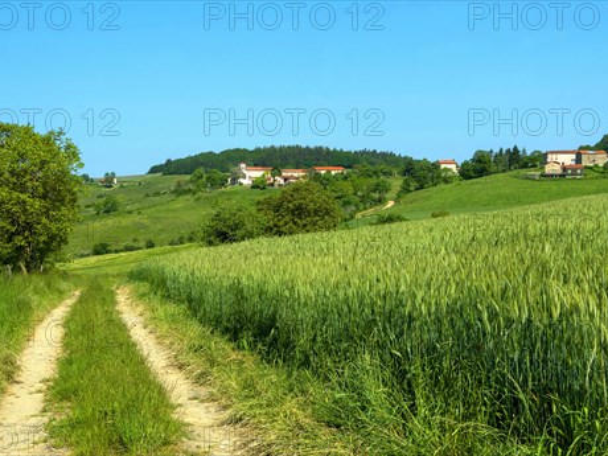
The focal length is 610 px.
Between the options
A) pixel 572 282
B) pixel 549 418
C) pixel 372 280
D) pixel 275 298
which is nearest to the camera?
pixel 549 418

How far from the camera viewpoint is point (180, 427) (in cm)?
702

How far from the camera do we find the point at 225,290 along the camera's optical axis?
1283cm

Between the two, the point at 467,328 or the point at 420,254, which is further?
the point at 420,254

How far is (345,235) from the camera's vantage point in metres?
27.1

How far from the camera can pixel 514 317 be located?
5308mm

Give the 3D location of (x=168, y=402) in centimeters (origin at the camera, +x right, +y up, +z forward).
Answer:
(-170, -219, 780)

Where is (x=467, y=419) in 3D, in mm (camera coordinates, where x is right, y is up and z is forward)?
(1502, -1764, 5579)

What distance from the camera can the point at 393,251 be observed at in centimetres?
1365

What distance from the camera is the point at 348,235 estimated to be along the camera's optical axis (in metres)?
26.9

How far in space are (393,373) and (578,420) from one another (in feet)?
8.19

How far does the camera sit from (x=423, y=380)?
6090 millimetres

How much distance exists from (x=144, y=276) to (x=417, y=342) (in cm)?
2732

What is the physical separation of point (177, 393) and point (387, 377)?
3.80 meters

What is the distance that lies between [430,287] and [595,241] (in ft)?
12.8

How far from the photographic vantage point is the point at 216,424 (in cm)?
756

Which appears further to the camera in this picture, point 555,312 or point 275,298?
point 275,298

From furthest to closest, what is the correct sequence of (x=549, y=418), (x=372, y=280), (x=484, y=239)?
(x=484, y=239)
(x=372, y=280)
(x=549, y=418)

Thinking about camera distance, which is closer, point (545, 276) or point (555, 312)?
point (555, 312)

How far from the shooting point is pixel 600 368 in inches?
175

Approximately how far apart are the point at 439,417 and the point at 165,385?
202 inches

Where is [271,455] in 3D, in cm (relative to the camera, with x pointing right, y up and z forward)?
(-33, -235, 635)

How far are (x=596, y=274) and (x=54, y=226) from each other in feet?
127
